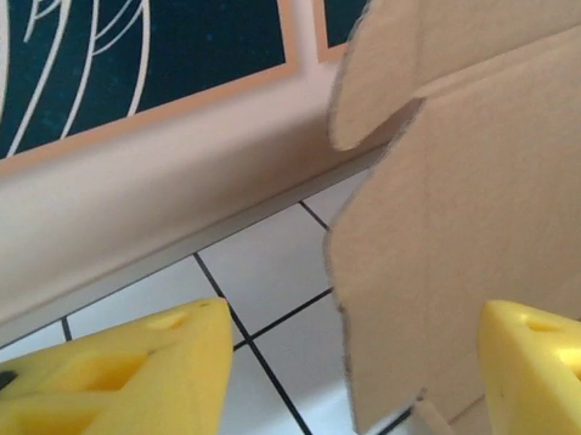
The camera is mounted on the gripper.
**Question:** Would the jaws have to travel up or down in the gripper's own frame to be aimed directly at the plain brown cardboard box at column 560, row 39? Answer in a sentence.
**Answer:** For pointing at the plain brown cardboard box at column 560, row 39, the required vertical shift in the tool frame is up.

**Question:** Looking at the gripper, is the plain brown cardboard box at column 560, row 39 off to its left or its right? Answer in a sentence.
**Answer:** Relative to my fingers, the plain brown cardboard box at column 560, row 39 is on my right.

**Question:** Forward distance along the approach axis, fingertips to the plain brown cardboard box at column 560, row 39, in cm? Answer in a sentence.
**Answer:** In the gripper's forward direction, the gap from the tips to the plain brown cardboard box at column 560, row 39 measures 10.7 cm.

